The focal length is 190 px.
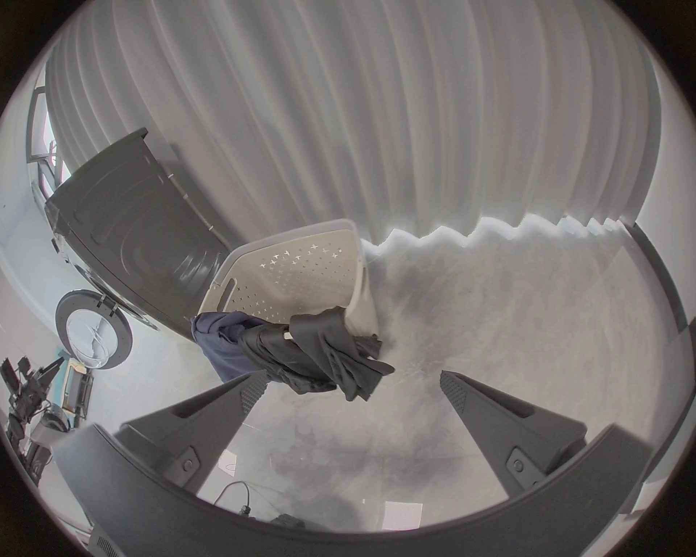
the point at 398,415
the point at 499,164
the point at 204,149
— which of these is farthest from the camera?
the point at 204,149

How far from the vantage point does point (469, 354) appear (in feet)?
1.514

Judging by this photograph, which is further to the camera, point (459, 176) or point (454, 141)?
point (459, 176)

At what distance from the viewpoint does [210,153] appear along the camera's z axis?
1.857 ft

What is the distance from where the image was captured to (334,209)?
27.82 inches

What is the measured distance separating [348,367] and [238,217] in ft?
2.730

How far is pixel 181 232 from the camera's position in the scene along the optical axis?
1.657 feet

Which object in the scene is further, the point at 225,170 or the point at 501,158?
the point at 225,170

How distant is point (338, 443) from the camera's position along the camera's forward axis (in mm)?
411

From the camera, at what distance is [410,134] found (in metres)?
0.461

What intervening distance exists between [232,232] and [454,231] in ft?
3.329

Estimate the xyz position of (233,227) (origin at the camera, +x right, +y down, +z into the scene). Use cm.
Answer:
(-53.7, -23.9, 78.8)

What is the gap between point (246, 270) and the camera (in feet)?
1.686

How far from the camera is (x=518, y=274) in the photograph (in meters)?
0.549

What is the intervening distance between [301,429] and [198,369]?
24.30 inches

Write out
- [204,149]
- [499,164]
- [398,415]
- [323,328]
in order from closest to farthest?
[323,328] → [398,415] → [499,164] → [204,149]

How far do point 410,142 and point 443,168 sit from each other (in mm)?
150

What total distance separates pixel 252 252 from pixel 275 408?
1.627ft

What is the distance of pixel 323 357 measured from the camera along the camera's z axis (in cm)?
29.2

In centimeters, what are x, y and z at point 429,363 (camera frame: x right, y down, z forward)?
(23.1, 24.3, 48.5)

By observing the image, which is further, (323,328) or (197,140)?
(197,140)

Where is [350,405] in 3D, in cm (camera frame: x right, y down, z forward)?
(0.6, 36.0, 47.4)

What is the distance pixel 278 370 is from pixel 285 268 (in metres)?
0.288
